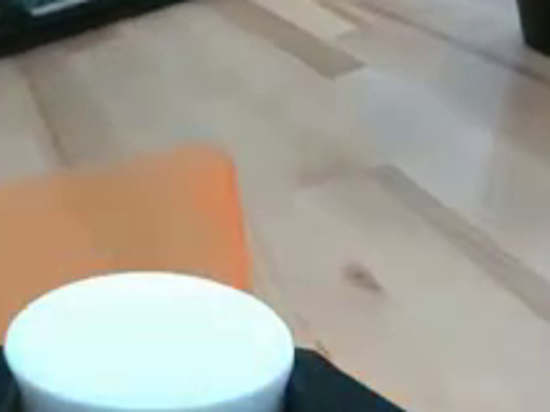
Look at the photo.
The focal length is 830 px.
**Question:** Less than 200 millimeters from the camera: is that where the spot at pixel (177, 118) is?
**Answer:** no

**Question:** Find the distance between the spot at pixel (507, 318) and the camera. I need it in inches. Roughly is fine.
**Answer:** Its depth is about 11 inches.

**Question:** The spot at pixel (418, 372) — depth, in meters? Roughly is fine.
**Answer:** 0.26 meters or so.

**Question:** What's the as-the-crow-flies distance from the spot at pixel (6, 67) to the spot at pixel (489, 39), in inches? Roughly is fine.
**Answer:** The distance is about 12 inches.

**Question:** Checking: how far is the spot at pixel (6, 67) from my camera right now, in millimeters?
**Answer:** Roughly 556 millimeters.

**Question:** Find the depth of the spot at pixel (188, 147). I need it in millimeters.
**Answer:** Its depth is about 416 millimeters.

